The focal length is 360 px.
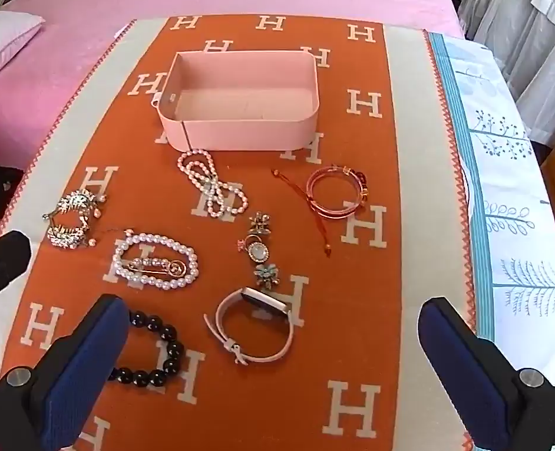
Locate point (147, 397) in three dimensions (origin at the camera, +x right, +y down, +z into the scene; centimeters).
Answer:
(-10.9, 14.7, 27.0)

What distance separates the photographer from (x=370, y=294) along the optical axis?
31.4 cm

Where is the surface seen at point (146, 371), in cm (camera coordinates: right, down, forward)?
(-11.1, 12.7, 28.2)

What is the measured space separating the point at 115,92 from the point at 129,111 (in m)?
0.057

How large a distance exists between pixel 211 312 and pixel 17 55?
1013 millimetres

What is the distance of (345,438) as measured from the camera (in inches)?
9.97

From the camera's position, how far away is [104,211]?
14.21 inches

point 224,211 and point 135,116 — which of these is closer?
point 224,211

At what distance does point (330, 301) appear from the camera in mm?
312

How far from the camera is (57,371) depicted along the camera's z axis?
69 mm

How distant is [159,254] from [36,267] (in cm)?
14.7

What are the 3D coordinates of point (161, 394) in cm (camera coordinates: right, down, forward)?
(-9.7, 14.4, 27.2)

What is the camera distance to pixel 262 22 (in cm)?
53.6

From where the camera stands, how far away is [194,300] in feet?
1.030

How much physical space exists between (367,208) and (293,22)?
366 mm

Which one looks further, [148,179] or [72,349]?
[148,179]

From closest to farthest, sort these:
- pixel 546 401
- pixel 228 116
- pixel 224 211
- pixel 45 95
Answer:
pixel 546 401 < pixel 224 211 < pixel 228 116 < pixel 45 95

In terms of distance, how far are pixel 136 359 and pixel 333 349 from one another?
6.66 inches

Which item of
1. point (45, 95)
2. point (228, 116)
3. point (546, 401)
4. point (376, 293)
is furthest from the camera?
point (45, 95)

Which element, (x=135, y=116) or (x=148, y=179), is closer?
(x=148, y=179)

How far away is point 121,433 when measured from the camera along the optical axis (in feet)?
0.831

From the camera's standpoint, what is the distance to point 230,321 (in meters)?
0.305

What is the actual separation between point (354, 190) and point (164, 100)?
0.770ft
